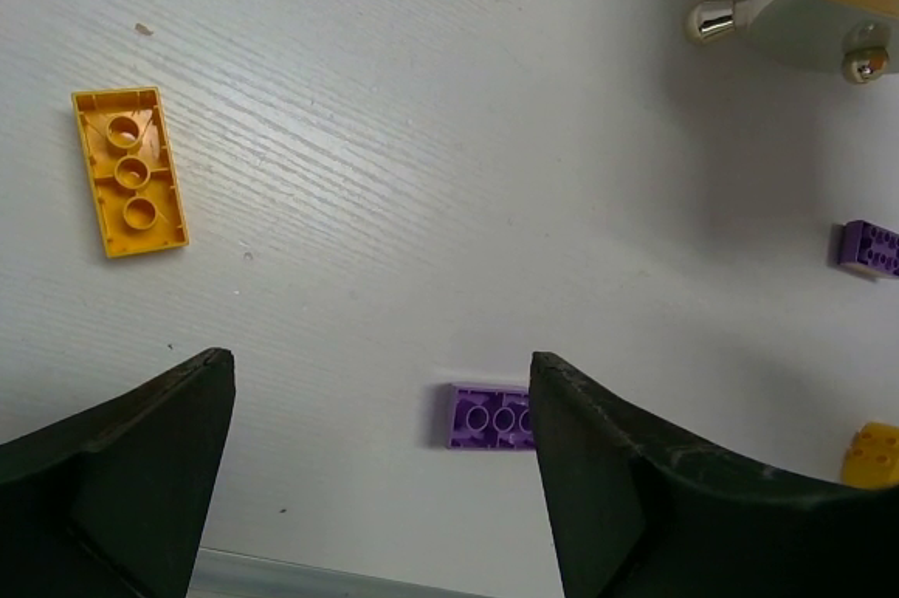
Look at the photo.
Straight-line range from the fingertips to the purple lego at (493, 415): 17.7 cm.
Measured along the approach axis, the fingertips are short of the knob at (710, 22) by 27.4 cm.
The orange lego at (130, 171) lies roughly 15.5 cm from the fingertips.
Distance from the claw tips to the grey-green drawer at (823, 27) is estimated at 33.1 cm.
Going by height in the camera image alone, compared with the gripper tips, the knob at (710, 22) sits higher.
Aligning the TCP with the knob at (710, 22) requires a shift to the right.
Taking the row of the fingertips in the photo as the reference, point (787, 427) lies below it.
